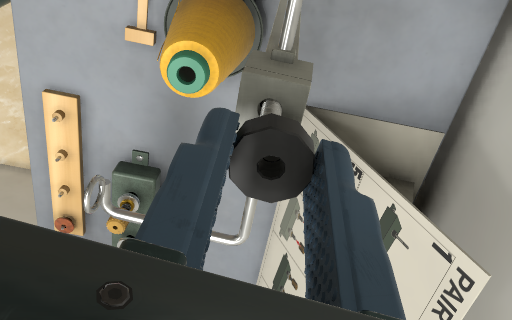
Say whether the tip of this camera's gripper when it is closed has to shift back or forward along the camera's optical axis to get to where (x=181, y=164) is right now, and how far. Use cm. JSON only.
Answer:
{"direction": "back", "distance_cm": 4.3}

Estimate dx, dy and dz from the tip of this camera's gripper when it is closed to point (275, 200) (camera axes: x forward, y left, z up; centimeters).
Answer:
(-0.3, -0.1, -1.8)

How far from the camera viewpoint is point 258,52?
0.186 meters

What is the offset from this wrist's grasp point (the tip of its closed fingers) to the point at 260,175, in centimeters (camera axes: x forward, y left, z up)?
(-0.8, 0.4, -0.9)

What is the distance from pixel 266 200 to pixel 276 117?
29 millimetres

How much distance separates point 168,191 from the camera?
99mm

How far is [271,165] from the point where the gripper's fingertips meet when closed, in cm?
0.6

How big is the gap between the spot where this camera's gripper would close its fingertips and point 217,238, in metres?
0.102

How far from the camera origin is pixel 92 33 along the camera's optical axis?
0.541 metres

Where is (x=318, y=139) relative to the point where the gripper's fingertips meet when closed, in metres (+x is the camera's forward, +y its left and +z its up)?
(0.386, -0.072, 0.022)

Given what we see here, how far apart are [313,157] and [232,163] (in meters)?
0.027

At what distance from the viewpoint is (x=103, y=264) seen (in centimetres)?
6.1

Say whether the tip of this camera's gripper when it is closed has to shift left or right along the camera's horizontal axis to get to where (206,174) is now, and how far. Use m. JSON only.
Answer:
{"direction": "left", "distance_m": 0.018}

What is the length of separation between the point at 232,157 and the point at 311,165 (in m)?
0.026

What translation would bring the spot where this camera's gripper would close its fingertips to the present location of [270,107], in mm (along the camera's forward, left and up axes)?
(11, 0, 16)

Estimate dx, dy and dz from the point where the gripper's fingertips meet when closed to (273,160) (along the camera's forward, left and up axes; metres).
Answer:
(0.003, 0.000, -0.004)

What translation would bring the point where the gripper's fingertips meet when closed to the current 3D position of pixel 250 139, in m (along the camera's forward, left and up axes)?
(-0.015, 0.008, 0.003)

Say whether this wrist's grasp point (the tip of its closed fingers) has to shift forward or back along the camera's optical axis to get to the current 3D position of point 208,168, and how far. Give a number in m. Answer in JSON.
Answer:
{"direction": "back", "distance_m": 0.041}

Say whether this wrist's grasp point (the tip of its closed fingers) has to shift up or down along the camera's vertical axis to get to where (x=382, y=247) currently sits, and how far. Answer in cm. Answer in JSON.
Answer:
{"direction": "down", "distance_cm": 2.5}

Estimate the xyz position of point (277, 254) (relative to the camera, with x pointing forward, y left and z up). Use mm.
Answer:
(663, -33, -145)
